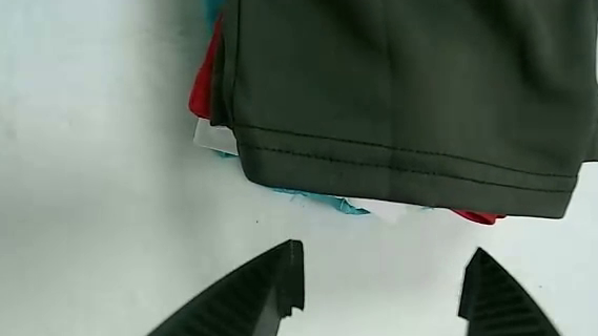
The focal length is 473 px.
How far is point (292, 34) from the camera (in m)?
0.154
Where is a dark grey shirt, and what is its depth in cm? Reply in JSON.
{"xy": [415, 52], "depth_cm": 15.0}
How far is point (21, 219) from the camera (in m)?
0.210
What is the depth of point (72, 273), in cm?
21.3
